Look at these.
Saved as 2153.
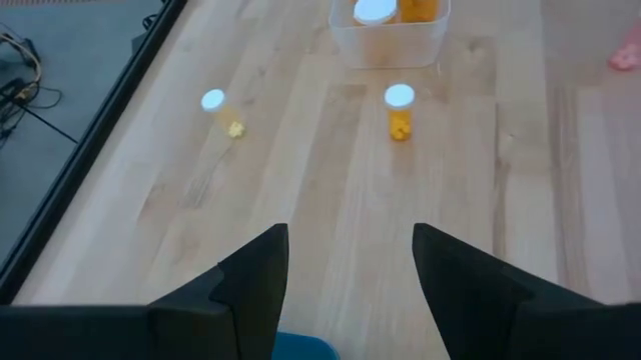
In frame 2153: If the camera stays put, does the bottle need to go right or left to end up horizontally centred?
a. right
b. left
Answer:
a
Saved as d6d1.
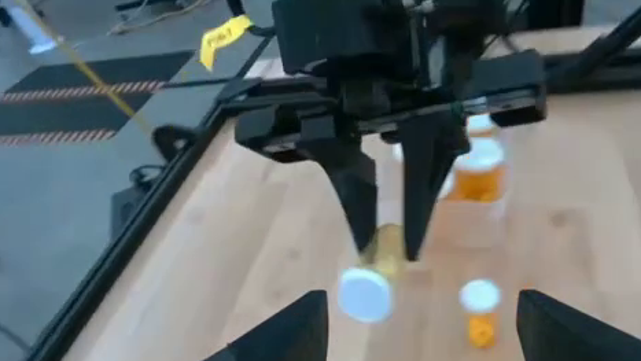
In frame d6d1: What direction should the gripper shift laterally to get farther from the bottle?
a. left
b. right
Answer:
a
